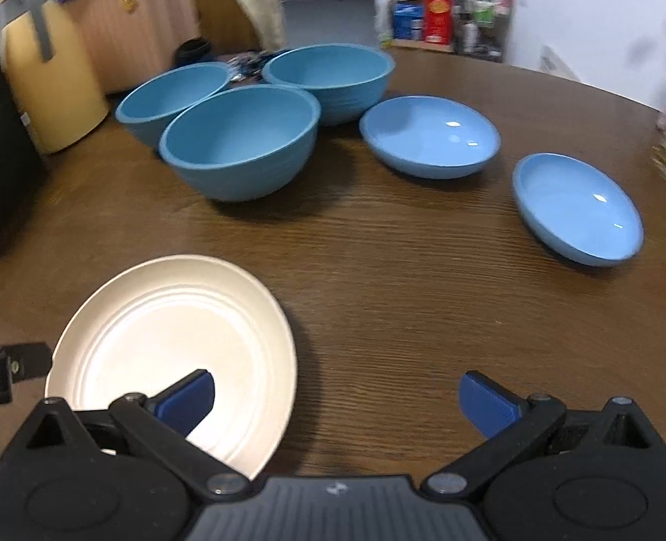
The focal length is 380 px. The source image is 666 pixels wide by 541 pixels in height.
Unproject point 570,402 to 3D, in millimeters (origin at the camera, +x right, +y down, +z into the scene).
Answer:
(169, 92, 215)

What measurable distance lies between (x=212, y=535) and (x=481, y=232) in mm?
320

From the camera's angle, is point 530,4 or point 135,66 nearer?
point 135,66

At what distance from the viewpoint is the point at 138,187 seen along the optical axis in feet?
1.261

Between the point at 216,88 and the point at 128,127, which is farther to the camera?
the point at 216,88

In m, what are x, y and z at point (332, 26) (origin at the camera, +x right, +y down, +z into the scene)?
(-0.015, -2.228, 2.899)

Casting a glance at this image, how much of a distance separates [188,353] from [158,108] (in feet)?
1.165

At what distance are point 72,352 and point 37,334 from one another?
0.085 meters

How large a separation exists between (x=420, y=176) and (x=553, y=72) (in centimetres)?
127.1

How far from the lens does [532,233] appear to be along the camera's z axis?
1.021ft

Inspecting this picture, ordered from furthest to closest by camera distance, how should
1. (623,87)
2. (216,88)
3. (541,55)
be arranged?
(541,55) > (623,87) > (216,88)

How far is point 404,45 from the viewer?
164.2 cm

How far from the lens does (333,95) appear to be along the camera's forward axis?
352 mm

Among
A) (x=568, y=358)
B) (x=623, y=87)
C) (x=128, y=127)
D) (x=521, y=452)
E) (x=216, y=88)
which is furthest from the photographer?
(x=623, y=87)

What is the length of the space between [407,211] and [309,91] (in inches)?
6.23

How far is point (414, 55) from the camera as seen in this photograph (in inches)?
22.52

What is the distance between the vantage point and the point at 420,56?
56.7 cm

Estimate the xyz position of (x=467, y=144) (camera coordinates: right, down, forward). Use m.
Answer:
(0.149, -0.141, 0.383)

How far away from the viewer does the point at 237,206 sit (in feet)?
1.141

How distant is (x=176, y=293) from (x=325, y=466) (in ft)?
0.553

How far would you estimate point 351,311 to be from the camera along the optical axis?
0.897ft

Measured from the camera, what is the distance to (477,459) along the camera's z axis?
0.060 meters
